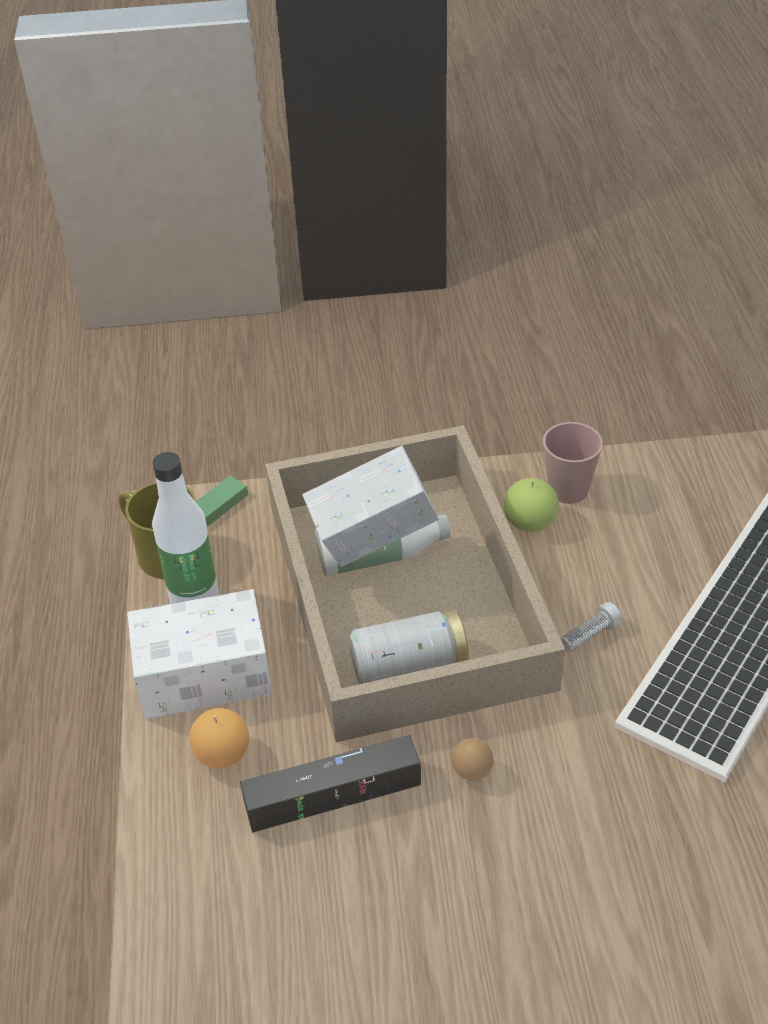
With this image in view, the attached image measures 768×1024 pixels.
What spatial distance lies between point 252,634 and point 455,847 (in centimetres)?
31.9

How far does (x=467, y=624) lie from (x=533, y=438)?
1.207 meters

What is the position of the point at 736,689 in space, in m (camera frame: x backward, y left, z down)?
(-1.435, -0.389, 0.196)

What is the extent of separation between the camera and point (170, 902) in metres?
1.295

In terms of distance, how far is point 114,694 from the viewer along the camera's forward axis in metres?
2.256

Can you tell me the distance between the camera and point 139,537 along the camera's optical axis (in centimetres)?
155.8

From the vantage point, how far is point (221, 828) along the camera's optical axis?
135.2cm

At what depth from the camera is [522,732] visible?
142.4cm

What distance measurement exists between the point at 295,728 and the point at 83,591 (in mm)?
1096

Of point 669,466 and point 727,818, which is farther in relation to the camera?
point 669,466

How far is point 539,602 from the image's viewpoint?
1456 millimetres

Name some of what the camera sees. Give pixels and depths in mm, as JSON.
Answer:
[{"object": "jar", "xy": [408, 646], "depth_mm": 1433}, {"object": "ball", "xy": [472, 759], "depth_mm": 1354}]

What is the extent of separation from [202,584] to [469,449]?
379 millimetres

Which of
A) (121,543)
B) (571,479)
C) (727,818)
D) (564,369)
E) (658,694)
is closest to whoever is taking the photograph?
(727,818)

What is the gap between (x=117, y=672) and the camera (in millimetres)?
2290

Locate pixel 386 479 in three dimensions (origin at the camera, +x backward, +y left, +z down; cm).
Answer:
(-148.0, -0.3, -3.7)

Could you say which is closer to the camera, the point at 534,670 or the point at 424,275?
the point at 534,670

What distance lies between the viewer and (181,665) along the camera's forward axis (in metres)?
1.407
